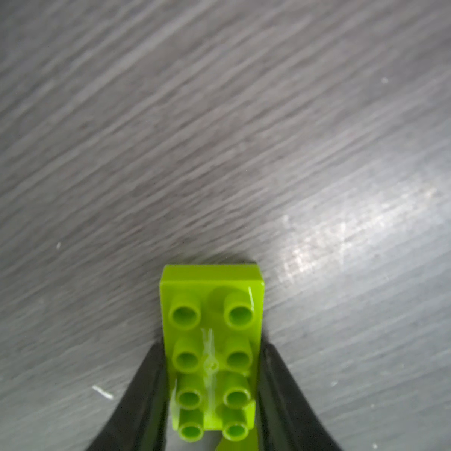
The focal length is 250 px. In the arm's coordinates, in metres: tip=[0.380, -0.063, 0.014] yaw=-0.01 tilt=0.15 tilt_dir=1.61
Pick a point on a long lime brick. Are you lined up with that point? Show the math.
Long lime brick: at (213, 309)
Spot straight below the gripper: (208, 359)
Error right in the picture ≈ 0.002 m
Error up in the picture ≈ 0.029 m
Picture right, in the arm's axes = (cos(yaw), sin(yaw)) = (cos(-0.01), sin(-0.01)) = (1.000, -0.010)
Picture up, in the arm's axes = (-sin(yaw), cos(yaw)) = (0.010, 1.000)
Move = error right · picture right + error up · picture up = 0.002 · (1.000, -0.010) + 0.029 · (0.010, 1.000) = (0.002, 0.029) m
Goal = tip + move = (0.380, -0.063) + (0.002, 0.029) = (0.382, -0.034) m
Distance to move = √(0.002² + 0.029²) = 0.029 m
Lined up (within 0.02 m)? 0.029 ≥ 0.02, so no
